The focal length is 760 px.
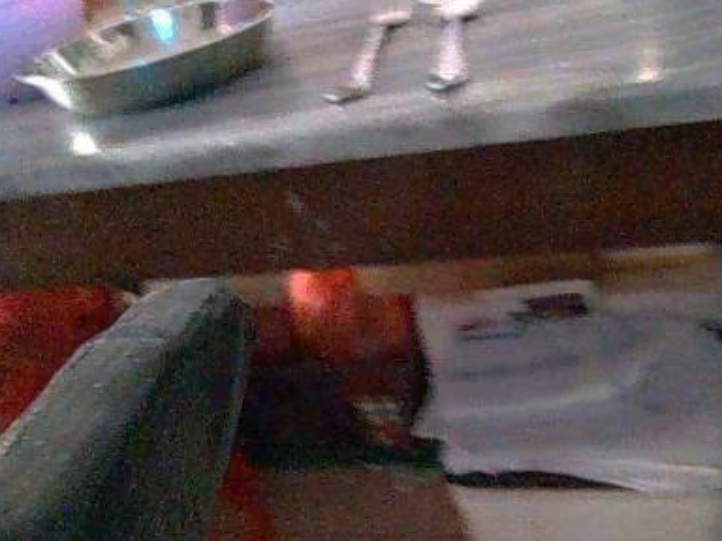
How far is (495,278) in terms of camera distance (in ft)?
3.020

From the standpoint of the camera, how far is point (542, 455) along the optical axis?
2.585 ft

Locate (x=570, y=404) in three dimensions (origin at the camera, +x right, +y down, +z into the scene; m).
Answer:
(0.226, 0.144, 0.803)

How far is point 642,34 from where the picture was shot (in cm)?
35.4

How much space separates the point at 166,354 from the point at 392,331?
3.317 feet

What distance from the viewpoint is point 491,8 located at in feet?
1.504

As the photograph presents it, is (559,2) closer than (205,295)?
No

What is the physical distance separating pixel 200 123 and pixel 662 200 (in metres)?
0.229

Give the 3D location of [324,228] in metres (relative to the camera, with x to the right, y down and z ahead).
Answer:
(-0.018, -0.022, 0.399)

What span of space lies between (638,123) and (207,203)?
21.9 centimetres

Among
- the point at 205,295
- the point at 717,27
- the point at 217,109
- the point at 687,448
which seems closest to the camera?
the point at 205,295

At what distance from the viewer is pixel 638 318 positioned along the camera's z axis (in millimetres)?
873

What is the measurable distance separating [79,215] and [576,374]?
1.884 ft

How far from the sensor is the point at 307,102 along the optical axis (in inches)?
15.16

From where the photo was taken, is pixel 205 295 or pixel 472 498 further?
pixel 472 498

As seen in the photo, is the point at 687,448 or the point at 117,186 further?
the point at 687,448

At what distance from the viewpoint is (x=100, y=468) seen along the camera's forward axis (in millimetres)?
65

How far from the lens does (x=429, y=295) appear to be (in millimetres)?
962

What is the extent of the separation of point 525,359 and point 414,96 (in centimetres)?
57.7

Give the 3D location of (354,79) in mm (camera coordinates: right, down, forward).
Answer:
(-2, -97, 393)

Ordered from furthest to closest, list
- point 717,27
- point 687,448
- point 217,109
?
1. point 687,448
2. point 217,109
3. point 717,27

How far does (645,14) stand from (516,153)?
121 mm

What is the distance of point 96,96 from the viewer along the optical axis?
43.3 centimetres
